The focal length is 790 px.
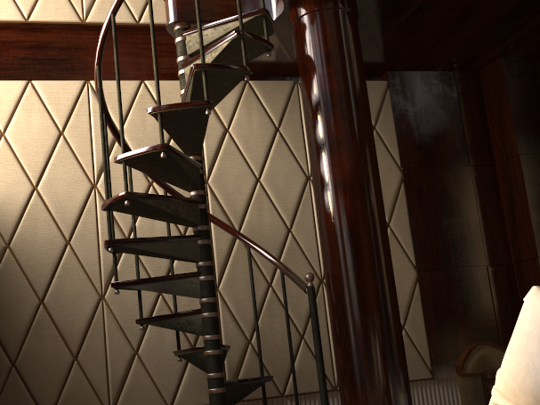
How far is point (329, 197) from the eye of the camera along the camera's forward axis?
3535 millimetres

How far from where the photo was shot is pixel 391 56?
458 centimetres

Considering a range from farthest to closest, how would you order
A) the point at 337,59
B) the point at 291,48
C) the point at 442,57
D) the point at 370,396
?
the point at 442,57
the point at 291,48
the point at 337,59
the point at 370,396

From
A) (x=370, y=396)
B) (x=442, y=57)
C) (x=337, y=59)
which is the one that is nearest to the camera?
(x=370, y=396)

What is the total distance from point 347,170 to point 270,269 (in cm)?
99

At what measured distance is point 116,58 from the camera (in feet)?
11.4

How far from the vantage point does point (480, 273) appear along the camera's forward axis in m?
4.69

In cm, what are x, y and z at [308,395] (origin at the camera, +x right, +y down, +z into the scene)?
(20, 103, 422)

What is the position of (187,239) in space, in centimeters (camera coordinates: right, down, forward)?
(-38, 17, 360)

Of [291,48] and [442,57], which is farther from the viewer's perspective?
[442,57]

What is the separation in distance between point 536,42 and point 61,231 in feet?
9.49

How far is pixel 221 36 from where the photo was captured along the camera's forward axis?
12.3ft

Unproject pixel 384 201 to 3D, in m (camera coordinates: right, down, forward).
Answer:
(0.66, -0.01, 4.60)

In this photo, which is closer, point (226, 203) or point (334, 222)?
point (334, 222)

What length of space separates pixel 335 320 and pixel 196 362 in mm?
700

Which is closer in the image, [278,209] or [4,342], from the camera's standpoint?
[4,342]

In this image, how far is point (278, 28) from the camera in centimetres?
401

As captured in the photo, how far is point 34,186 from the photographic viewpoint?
4.02 meters

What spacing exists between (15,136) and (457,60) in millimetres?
2598

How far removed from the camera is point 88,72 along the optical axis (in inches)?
171

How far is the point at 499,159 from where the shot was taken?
485 cm

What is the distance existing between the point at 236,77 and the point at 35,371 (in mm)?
1729

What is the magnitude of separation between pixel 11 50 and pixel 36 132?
1.71 ft
